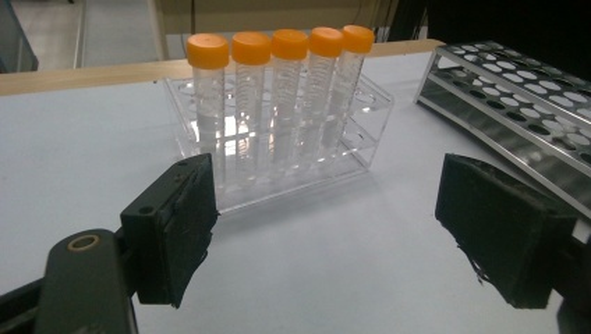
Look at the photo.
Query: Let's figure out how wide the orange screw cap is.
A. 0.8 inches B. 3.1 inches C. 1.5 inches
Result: A
